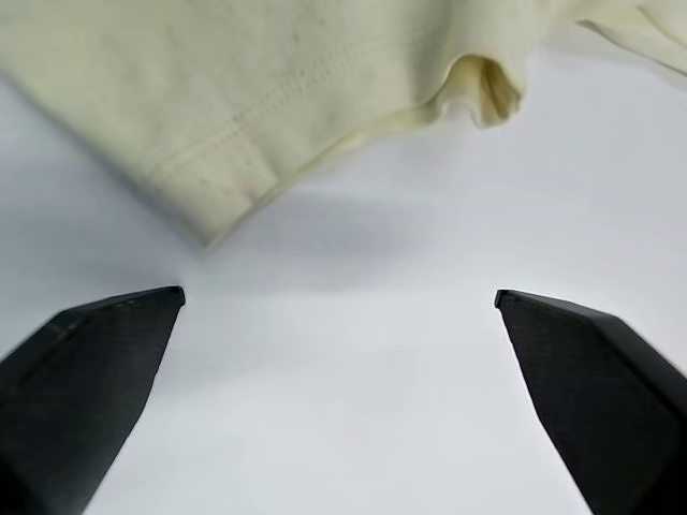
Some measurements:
Q1. what depth is the surface at (x=164, y=114) at
A1. About 0.086 m.

Q2. Say the depth of the surface at (x=278, y=174).
A2. About 0.094 m.

Q3. Distance between the surface at (x=311, y=271) and the surface at (x=164, y=114) please
A3. About 0.063 m.

Q4. The surface at (x=362, y=246) is how far from the camera?
A4. About 0.123 m.

Q5. Based on this photo, what's the distance between the surface at (x=370, y=211) and the surface at (x=254, y=61)?
A5. About 0.059 m.

Q6. Say the depth of the surface at (x=370, y=211).
A6. About 0.121 m.

